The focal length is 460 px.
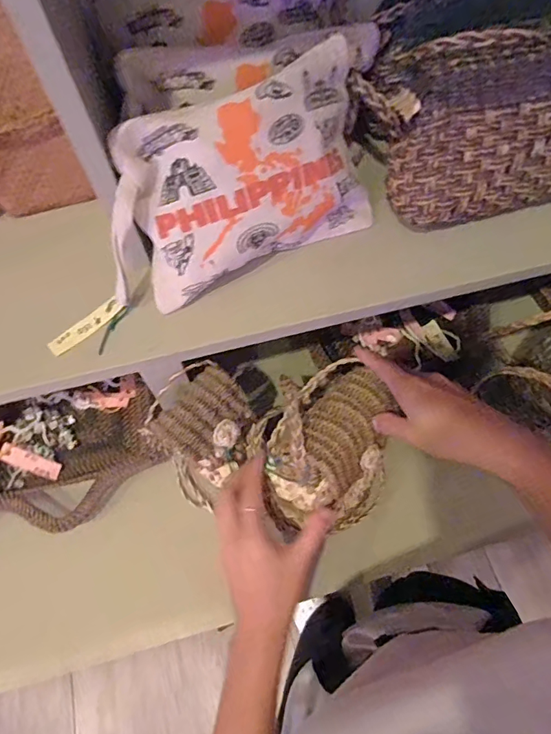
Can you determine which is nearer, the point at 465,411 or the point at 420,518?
the point at 465,411

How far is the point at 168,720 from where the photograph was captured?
4.035 feet

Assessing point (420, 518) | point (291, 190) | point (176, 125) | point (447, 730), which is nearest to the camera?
point (447, 730)

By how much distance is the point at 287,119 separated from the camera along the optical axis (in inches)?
13.88

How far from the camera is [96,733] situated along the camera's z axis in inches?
47.94

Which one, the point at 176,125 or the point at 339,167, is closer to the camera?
the point at 176,125

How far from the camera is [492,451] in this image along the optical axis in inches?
13.36

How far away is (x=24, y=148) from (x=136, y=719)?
1436 millimetres

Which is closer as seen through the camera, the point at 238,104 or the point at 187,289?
the point at 238,104

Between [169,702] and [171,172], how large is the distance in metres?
1.419

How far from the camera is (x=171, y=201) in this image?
1.170 ft

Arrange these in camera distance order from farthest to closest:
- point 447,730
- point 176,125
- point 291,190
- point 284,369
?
point 284,369 → point 291,190 → point 176,125 → point 447,730

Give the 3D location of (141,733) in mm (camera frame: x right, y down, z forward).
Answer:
(-367, 1002, 1222)

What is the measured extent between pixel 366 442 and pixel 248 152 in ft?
0.873

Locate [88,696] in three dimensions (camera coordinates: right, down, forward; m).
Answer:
(-0.521, 0.919, 1.245)

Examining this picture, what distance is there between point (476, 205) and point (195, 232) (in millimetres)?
248

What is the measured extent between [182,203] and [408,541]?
0.414 meters

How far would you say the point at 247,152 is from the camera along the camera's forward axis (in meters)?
0.348

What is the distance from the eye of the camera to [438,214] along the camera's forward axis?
0.405m

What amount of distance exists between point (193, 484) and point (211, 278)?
25.7 cm

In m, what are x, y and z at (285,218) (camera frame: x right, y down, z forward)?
(0.008, -0.124, 0.385)

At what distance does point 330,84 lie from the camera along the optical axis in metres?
0.377

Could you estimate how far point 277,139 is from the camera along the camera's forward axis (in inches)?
13.97
